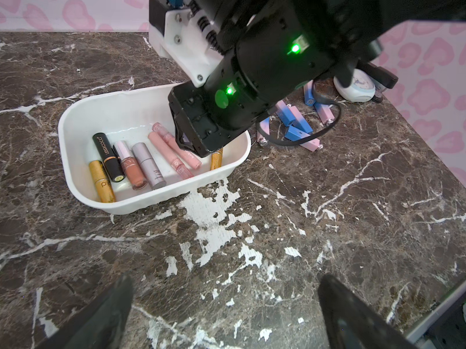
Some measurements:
Looking through the wrist camera, the vertical separation between the gripper's forward line and the box at (74, 126) is 2.0 centimeters up.
In the pointing direction, the distance still to close between the jaws and the box at (74, 126) is 20.7 centimeters.
With respect to the fingers, the box at (74, 126) is located on the left.
